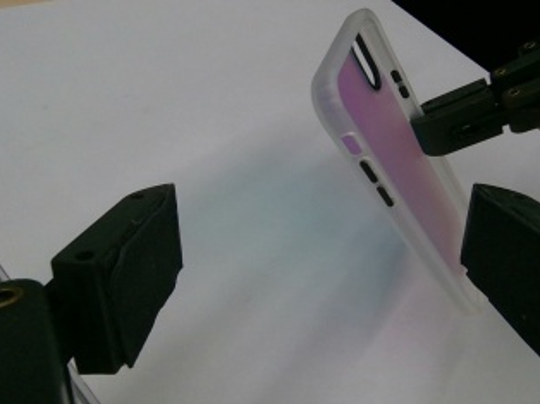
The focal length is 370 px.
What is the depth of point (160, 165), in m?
0.25
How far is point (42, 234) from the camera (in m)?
0.20
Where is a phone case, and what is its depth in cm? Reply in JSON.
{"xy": [363, 98], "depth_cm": 15.5}
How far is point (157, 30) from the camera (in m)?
0.33
